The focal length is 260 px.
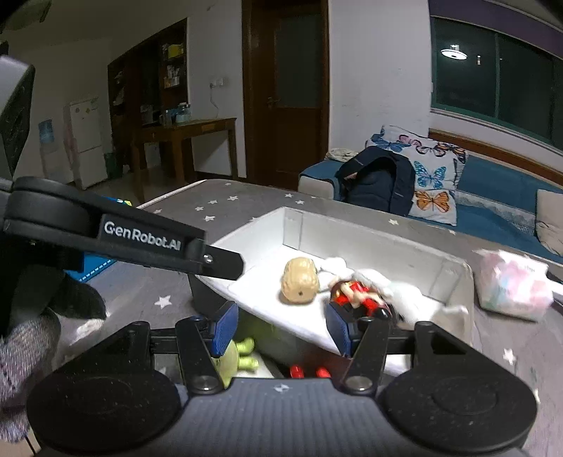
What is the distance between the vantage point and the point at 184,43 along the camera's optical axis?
2.196m

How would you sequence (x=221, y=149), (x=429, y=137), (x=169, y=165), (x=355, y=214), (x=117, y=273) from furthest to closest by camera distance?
(x=169, y=165)
(x=221, y=149)
(x=429, y=137)
(x=355, y=214)
(x=117, y=273)

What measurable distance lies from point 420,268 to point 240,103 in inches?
97.95

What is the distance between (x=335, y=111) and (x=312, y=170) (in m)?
0.879

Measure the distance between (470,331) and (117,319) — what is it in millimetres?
402

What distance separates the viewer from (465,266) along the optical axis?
0.265 meters

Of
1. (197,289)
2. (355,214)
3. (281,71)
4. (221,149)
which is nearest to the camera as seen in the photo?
(197,289)

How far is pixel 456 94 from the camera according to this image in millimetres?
1739

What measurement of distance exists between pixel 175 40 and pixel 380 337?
368.2 centimetres

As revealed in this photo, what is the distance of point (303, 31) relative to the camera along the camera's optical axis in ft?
6.036

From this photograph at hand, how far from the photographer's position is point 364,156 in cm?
115.3

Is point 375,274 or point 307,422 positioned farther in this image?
point 375,274

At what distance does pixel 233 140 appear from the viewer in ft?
8.165

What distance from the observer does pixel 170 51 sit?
2381 mm

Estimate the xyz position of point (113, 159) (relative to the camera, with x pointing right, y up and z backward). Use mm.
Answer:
(-2776, 1402, -3530)

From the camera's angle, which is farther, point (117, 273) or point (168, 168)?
point (168, 168)

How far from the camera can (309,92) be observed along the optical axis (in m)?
2.126

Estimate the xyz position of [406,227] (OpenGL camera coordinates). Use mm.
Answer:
(263, 34, -503)

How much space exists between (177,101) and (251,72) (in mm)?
1250

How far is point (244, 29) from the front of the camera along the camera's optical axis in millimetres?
1833

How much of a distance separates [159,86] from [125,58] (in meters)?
0.968

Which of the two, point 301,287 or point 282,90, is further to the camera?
point 282,90

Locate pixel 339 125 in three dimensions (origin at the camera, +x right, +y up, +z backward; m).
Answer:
(0.470, 0.949, -1.920)
